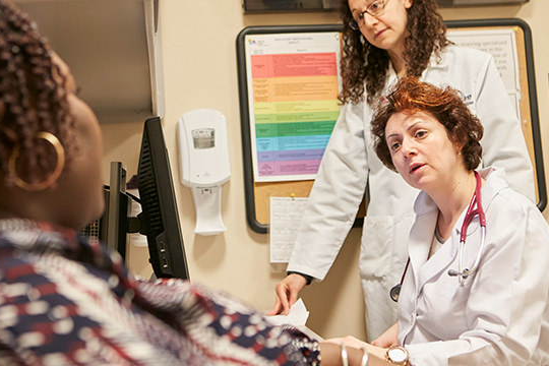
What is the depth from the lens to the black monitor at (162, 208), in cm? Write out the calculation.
Edges: (145, 120), (172, 278)
Physical size across the line of sight: about 28.2 cm
Apparent size = sqrt((172 - 145)^2 + (278 - 120)^2) = 160 px
Focal length: about 550 px
Distance = focal length * physical size / apparent size = 550 * 28.2 / 160 = 96.9 cm
